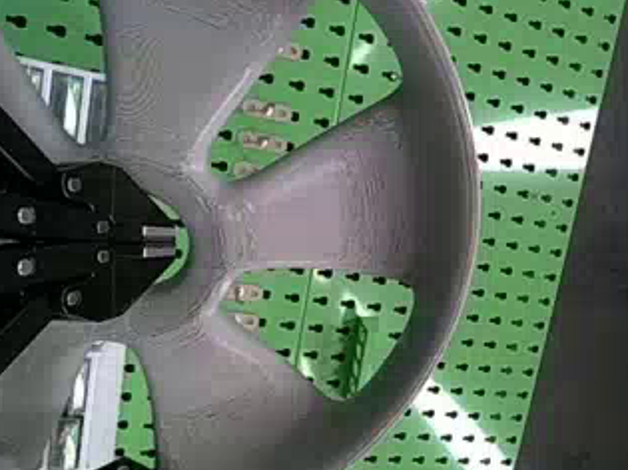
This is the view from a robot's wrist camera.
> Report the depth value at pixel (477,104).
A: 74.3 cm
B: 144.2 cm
A
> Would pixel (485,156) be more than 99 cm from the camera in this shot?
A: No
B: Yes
A
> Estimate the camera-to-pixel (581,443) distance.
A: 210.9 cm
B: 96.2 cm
B
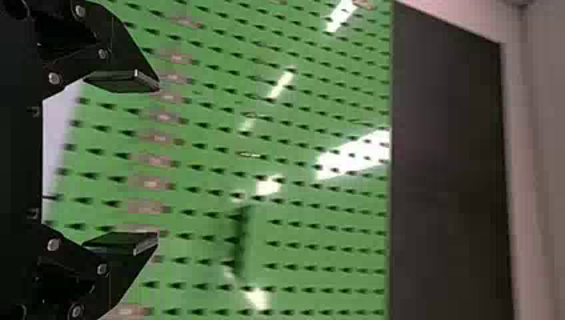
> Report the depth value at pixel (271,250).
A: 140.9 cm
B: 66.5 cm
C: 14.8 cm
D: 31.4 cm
B
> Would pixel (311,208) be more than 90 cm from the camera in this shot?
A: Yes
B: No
B
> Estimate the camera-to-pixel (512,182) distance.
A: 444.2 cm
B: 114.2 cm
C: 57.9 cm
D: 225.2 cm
B
